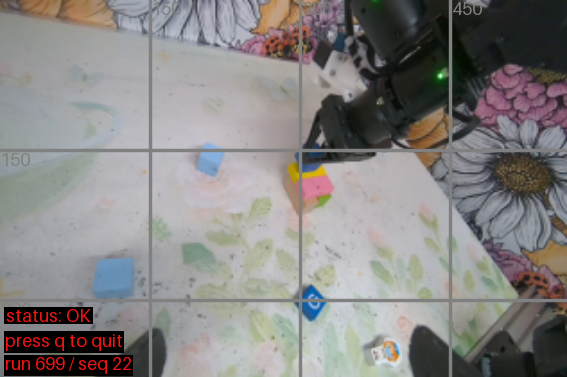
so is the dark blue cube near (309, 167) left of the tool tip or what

No.

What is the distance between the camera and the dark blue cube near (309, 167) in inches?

About 15.3 inches.

